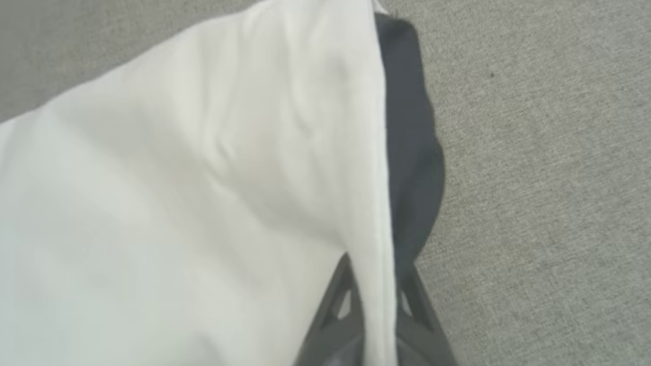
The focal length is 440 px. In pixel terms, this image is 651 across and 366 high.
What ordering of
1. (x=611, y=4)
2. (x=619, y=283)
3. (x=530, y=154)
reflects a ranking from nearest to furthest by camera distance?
1. (x=619, y=283)
2. (x=530, y=154)
3. (x=611, y=4)

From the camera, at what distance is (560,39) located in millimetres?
182

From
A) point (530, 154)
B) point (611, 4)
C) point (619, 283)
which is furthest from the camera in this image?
point (611, 4)

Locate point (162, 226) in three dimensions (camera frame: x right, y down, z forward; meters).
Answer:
(-0.061, 0.017, 0.170)

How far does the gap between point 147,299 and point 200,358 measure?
30 mm

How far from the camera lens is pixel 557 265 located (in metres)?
0.146

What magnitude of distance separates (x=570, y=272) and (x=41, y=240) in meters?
0.196

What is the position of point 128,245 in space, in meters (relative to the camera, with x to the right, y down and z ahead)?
(-0.074, 0.024, 0.170)

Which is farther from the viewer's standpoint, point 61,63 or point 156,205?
point 61,63

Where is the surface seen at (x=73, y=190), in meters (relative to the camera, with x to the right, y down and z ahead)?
(-0.097, 0.003, 0.177)

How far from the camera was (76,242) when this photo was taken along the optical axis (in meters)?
0.172

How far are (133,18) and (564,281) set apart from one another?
209 mm

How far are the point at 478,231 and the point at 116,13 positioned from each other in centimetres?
18.5

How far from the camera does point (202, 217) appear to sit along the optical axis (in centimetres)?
16.5

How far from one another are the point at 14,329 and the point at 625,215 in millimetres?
228

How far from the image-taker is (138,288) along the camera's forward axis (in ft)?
0.538

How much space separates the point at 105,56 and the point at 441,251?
164 mm

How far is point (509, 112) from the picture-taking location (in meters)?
0.170

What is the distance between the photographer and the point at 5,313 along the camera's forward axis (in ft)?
0.550

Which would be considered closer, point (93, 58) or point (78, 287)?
point (78, 287)

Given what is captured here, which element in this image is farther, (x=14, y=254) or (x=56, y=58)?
(x=56, y=58)

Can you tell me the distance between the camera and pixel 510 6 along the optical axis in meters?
0.191

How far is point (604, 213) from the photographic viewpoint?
0.496 feet
